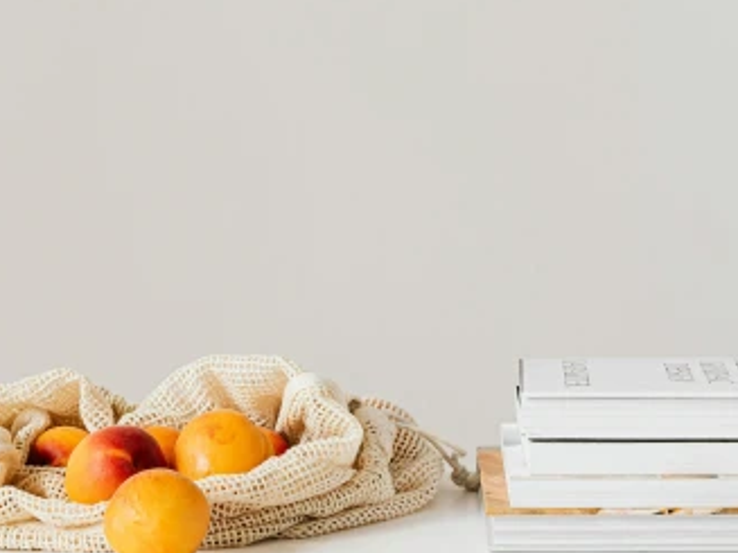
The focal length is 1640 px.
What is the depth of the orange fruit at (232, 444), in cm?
132.7
